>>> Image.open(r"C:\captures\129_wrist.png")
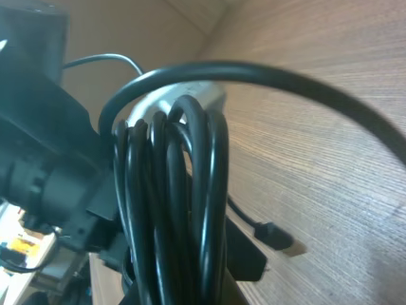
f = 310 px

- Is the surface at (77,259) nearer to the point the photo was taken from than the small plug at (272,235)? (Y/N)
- N
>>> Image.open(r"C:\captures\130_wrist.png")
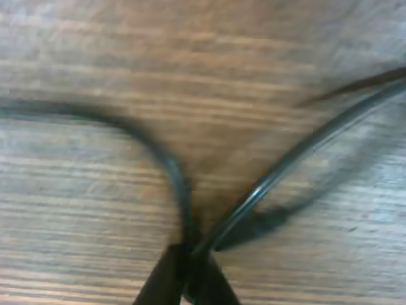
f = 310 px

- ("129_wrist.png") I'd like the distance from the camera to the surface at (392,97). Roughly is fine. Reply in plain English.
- The depth is 12 inches.
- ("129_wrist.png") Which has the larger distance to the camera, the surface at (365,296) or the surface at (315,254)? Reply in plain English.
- Farther: the surface at (315,254)
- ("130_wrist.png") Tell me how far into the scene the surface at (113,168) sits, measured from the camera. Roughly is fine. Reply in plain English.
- Depth: 3 inches.
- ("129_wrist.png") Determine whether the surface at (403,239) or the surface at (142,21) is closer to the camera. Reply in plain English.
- That would be the surface at (403,239).
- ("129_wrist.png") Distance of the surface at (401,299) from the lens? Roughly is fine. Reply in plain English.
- Roughly 8 inches.
